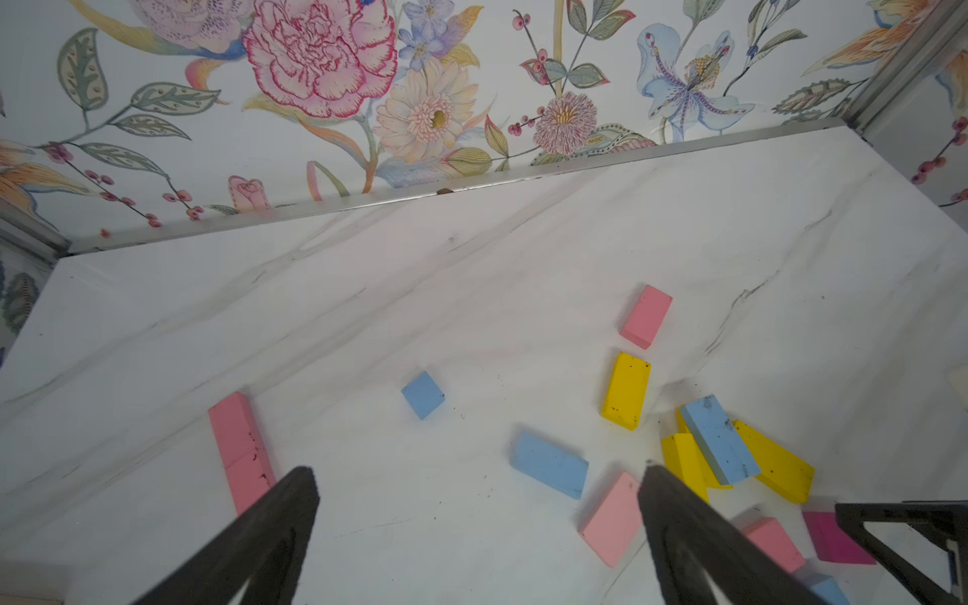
The z-distance from the camera to the blue cube at pixel (727, 455) is 268 mm.
The width across the blue cube at pixel (727, 455) works out to 33 mm.
The estimate for the length of the blue square block at pixel (542, 461) is 61 mm.
As the crow flies, the blue square block at pixel (542, 461) to the blue cube at pixel (727, 455) is 145 mm.
